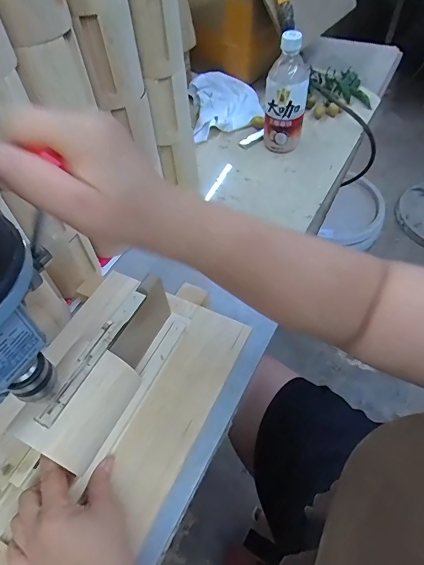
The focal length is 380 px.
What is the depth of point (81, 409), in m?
0.33
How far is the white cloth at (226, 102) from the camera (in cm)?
75.6
